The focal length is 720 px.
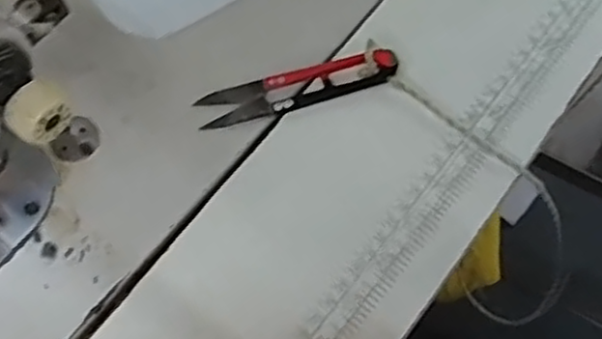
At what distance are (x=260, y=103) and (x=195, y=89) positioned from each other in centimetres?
3.5

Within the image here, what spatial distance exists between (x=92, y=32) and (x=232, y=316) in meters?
0.166

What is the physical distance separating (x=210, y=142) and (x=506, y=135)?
0.489ft

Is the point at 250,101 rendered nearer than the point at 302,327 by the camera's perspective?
No

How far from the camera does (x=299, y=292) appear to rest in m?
0.334

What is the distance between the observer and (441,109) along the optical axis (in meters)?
0.364

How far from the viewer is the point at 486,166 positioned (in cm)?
35.4

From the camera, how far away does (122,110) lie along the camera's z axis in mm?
366

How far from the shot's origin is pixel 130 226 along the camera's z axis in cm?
34.6

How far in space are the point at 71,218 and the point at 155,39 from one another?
0.334 feet

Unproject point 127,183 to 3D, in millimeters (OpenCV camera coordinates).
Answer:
(-86, 7, 354)

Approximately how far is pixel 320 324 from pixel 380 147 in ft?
0.302

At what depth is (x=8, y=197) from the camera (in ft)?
1.147

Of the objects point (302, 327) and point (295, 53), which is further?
point (295, 53)

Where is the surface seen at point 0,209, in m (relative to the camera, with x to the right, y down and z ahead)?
(-0.145, 0.019, 0.348)

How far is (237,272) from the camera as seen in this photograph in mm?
337

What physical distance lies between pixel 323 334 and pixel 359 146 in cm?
9.3

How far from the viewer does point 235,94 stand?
366 mm

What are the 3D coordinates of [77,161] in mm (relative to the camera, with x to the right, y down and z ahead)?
(-111, -4, 357)

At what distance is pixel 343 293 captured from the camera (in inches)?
13.12
